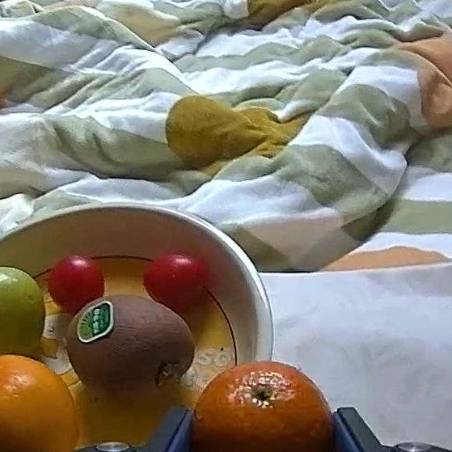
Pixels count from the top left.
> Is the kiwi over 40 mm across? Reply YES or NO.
YES
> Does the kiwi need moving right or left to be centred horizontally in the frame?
Right
